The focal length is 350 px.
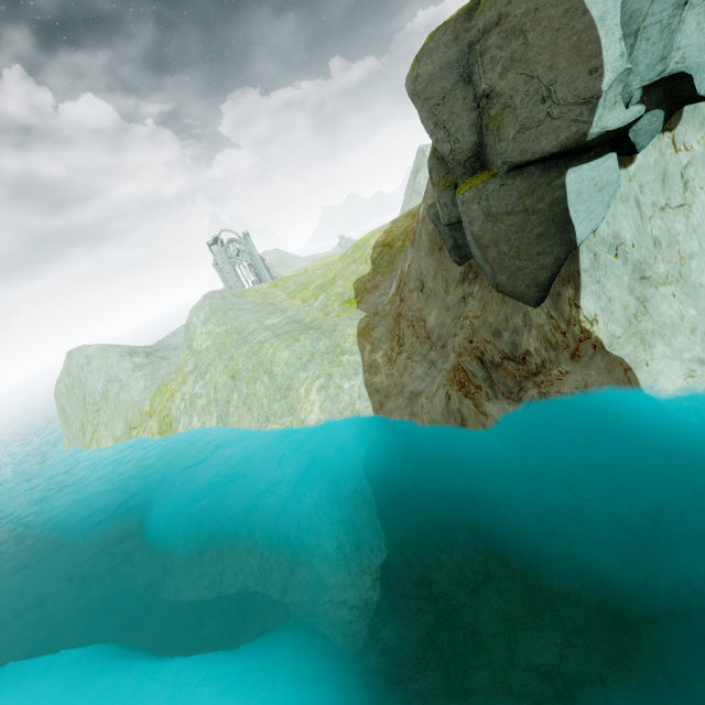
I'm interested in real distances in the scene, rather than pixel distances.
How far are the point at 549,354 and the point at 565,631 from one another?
927 cm

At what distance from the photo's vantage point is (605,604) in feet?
35.6

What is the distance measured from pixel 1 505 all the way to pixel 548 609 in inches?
2129

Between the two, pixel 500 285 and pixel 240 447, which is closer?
pixel 500 285

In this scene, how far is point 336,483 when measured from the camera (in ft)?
56.7

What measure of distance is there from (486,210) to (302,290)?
2464 cm

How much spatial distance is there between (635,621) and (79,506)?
37.0 meters

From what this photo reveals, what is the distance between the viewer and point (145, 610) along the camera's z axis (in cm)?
2353

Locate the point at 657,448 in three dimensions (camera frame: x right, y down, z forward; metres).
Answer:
(9.58, 3.03, 11.09)

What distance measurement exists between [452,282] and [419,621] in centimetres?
1437

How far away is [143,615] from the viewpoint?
2342 cm

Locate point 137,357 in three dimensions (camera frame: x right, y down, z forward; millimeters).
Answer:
(-21841, 503, 35750)

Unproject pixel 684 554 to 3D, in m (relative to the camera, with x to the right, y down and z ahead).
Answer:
(9.22, 5.61, 9.78)

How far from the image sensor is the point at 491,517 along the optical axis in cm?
1361

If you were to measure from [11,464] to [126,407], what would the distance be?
128ft

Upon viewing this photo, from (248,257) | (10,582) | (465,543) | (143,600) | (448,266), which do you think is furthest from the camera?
(248,257)

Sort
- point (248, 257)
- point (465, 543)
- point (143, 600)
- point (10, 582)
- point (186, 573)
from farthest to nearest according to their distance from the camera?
point (248, 257) > point (10, 582) > point (143, 600) > point (186, 573) > point (465, 543)

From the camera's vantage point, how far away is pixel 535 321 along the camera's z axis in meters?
14.1

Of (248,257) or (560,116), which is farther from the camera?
(248,257)

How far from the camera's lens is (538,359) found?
14.1m

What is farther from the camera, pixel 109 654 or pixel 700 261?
pixel 109 654

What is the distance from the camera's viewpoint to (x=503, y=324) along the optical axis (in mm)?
14555

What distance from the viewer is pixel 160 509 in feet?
75.8
